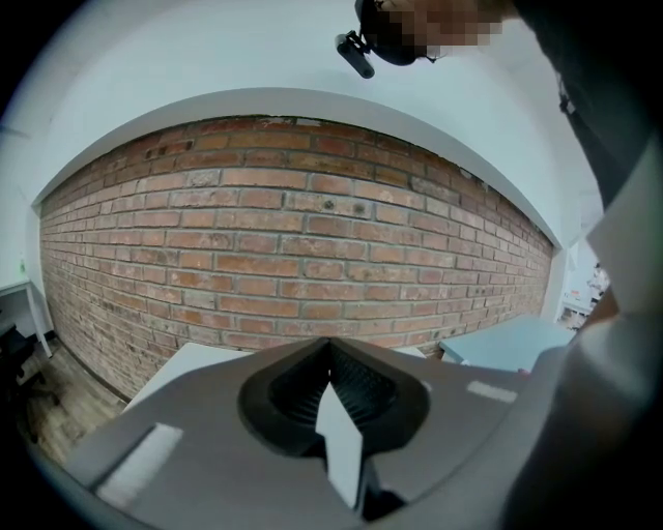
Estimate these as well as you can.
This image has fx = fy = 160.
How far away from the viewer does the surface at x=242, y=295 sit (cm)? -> 38.8 centimeters
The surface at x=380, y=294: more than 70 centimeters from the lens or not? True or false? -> false
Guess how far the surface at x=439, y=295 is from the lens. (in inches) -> 19.3 inches
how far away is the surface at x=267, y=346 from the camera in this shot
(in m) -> 0.417 meters
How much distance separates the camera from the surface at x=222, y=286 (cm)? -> 37.5 centimeters
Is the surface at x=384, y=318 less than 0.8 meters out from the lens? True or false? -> true
